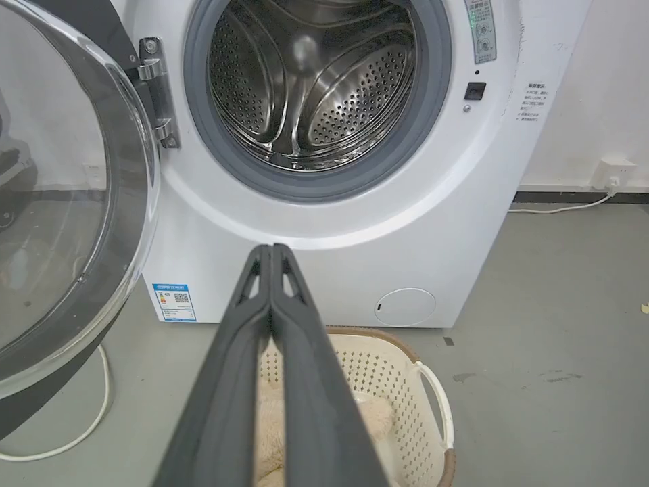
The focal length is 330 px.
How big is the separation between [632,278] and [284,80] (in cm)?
100.2

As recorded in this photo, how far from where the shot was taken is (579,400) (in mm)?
643

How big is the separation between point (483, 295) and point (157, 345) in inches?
29.55

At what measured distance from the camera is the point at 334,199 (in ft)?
1.731

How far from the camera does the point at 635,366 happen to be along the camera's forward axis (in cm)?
70.4

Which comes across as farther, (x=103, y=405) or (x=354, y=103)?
(x=354, y=103)

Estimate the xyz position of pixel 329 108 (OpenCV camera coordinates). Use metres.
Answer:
(0.011, -0.326, 0.798)

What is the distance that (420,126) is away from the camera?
18.35 inches

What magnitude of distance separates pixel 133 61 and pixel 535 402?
2.705 feet

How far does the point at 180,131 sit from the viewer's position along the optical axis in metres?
0.441

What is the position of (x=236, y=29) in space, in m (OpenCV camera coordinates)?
(-0.178, -0.437, 0.638)

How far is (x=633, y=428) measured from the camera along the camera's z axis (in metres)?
0.605

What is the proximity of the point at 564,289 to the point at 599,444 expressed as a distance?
15.10 inches

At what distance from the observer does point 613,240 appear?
1036 mm

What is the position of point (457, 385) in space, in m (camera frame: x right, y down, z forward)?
(0.244, 0.263, 0.649)

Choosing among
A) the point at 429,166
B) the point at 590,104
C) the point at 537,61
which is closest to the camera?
the point at 537,61

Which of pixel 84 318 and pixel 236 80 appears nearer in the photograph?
pixel 84 318

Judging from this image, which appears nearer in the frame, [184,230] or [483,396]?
[184,230]

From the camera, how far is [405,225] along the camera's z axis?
0.542 meters

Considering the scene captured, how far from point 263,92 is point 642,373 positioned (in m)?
0.981

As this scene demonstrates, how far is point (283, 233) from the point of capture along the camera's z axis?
555 mm

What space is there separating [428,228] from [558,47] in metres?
0.276

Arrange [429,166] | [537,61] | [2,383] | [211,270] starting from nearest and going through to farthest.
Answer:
[2,383] → [537,61] → [429,166] → [211,270]
